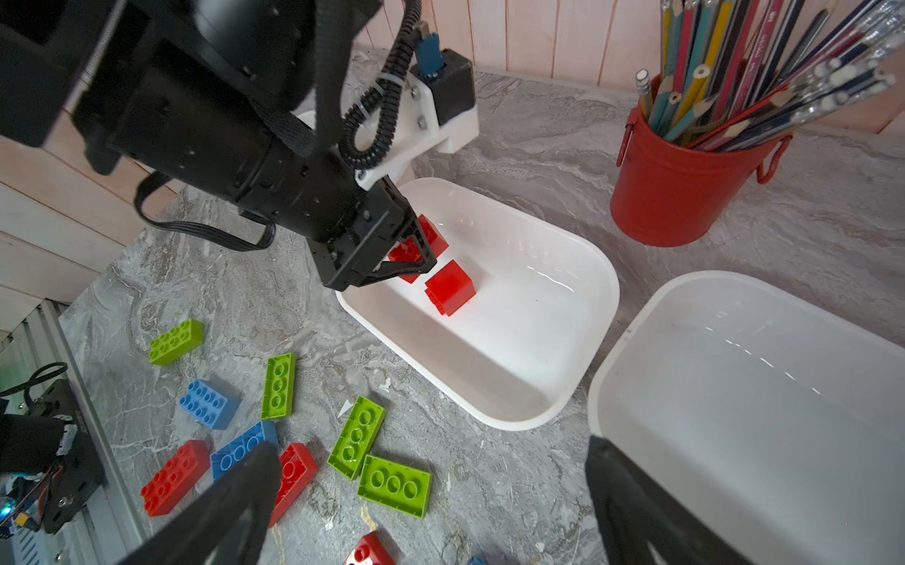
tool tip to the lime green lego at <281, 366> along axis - 22 cm.
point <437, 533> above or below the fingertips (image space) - Below.
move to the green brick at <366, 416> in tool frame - 7 cm to the left, 17 cm down and 16 cm forward.
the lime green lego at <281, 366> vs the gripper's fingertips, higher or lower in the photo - Higher.
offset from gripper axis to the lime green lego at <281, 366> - 18 cm to the left and 16 cm down.
